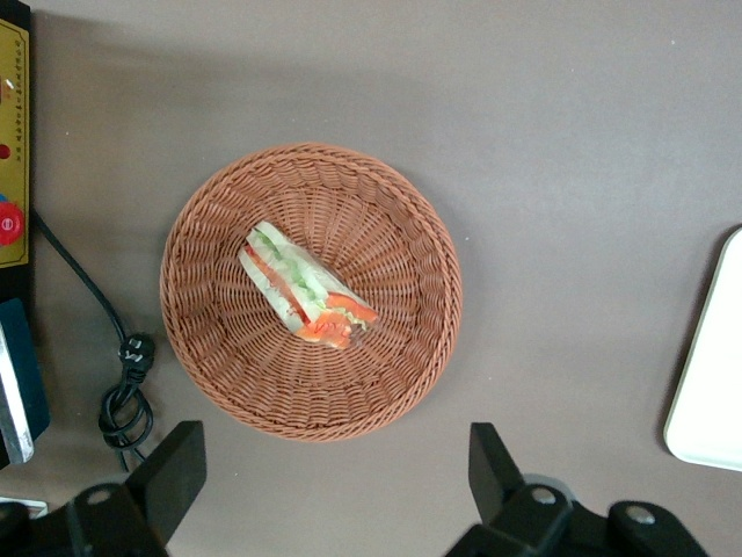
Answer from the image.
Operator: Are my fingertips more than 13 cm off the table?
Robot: Yes.
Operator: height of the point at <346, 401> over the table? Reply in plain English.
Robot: Its height is 2.9 cm.
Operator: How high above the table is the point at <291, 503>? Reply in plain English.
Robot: Its height is 0.0 cm.
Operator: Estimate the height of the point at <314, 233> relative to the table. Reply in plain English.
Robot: It's 1.7 cm up.
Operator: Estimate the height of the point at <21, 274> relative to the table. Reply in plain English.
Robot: It's 2.2 cm up.
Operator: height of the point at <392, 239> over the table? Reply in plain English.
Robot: It's 1.6 cm up.
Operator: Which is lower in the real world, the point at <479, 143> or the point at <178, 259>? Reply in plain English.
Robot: The point at <479, 143> is lower.
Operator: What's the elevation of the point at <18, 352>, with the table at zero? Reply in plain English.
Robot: Its height is 6.1 cm.
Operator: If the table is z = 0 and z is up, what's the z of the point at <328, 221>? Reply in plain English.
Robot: It's 1.6 cm up.
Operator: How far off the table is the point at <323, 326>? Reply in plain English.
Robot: Its height is 10.9 cm.
